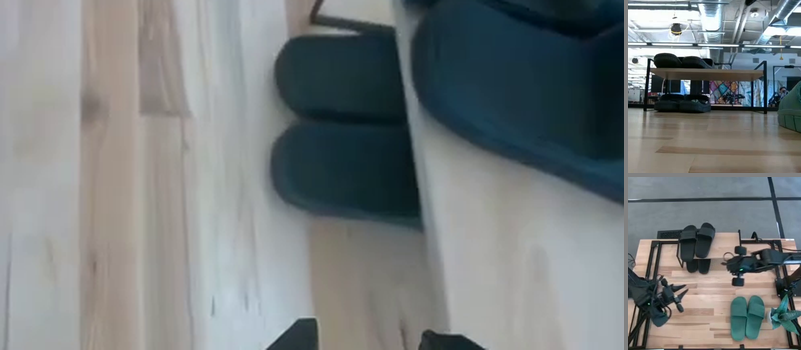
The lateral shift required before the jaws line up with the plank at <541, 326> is 12.7 centimeters right.
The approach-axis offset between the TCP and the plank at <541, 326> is 18.5 centimeters.
